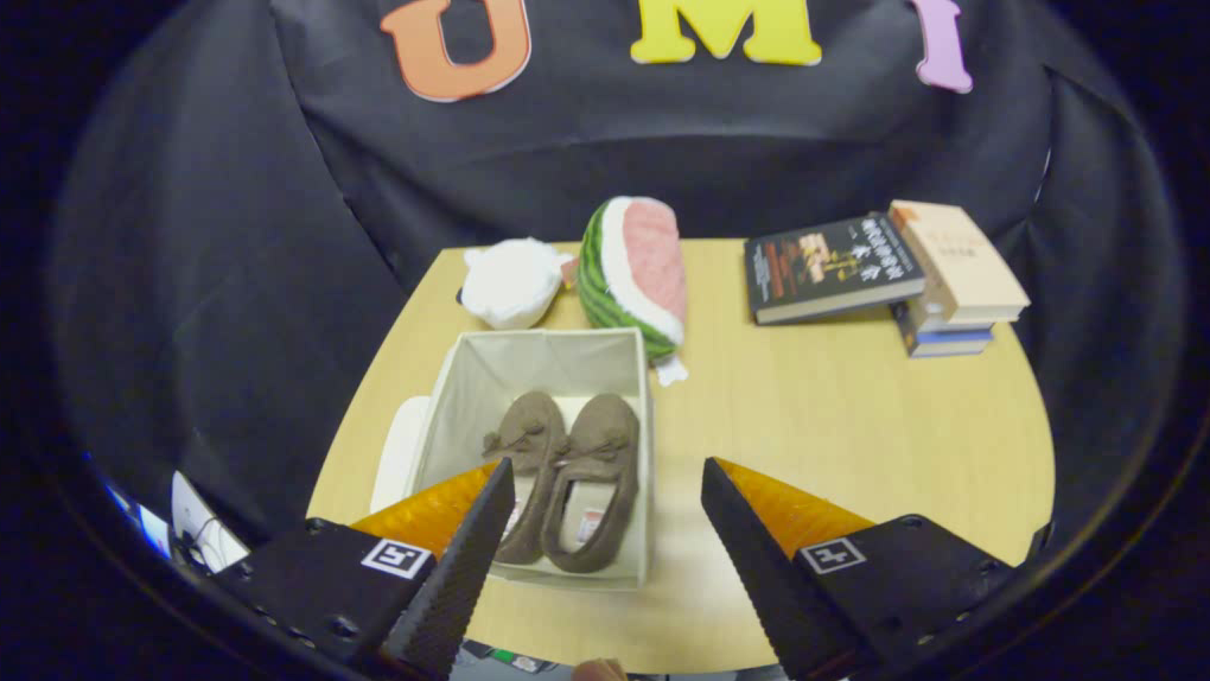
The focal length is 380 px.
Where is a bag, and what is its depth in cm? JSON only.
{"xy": [509, 284], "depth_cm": 53.3}
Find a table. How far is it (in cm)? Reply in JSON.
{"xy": [857, 426], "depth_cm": 38.8}
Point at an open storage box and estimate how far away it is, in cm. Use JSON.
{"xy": [543, 355], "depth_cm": 37.9}
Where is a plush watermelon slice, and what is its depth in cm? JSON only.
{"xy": [632, 277], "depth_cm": 46.7}
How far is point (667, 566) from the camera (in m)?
0.302
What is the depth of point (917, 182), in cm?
63.5
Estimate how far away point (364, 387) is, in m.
0.531
